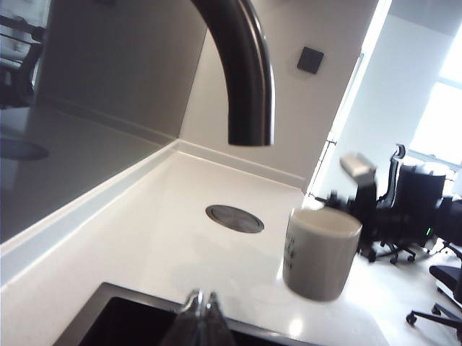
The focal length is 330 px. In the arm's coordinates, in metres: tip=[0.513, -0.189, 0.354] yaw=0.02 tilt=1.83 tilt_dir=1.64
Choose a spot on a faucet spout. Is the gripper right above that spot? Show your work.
Faucet spout: at (245, 71)
Spot straight below the gripper: below the picture
Error right in the picture ≈ -0.002 m
Error up in the picture ≈ 0.070 m
Picture right, in the arm's axes = (cos(yaw), sin(yaw)) = (cos(0.02), sin(0.02)) = (1.000, 0.020)
Picture up, in the arm's axes = (-sin(yaw), cos(yaw)) = (-0.020, 1.000)
Move = error right × picture right + error up × picture up = -0.002 × (1.000, 0.020) + 0.070 × (-0.020, 1.000) = (-0.003, 0.070) m
Target = tip + move = (0.513, -0.189) + (-0.003, 0.070) = (0.510, -0.119) m
Length of the move = √((-0.003)² + 0.070²) = 0.070 m
Lined up (within 0.02 m)? 0.070 ≥ 0.02, so no
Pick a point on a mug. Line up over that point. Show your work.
Mug: at (320, 253)
Spot straight below the gripper: below the picture
Error right in the picture ≈ 0.126 m
Error up in the picture ≈ 0.259 m
Picture right, in the arm's axes = (cos(yaw), sin(yaw)) = (cos(0.02), sin(0.02)) = (1.000, 0.020)
Picture up, in the arm's axes = (-sin(yaw), cos(yaw)) = (-0.020, 1.000)
Move = error right × picture right + error up × picture up = 0.126 × (1.000, 0.020) + 0.259 × (-0.020, 1.000) = (0.121, 0.262) m
Target = tip + move = (0.513, -0.189) + (0.121, 0.262) = (0.634, 0.073) m
Length of the move = √(0.121² + 0.262²) = 0.289 m
Lined up to begin with (within 0.02 m)? 0.289 ≥ 0.02, so no
